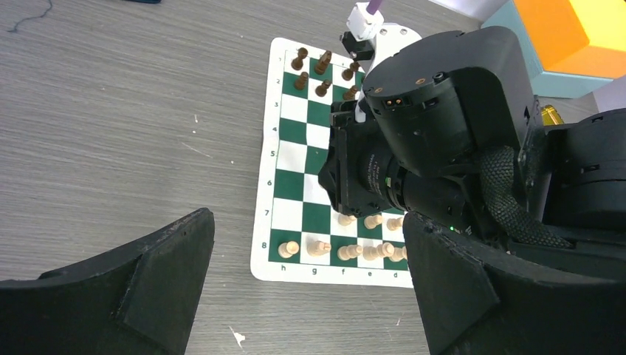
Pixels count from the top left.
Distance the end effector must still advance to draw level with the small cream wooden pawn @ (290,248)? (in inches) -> 3.1
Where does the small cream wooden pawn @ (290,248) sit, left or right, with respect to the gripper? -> left
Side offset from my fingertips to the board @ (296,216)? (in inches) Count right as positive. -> -0.7
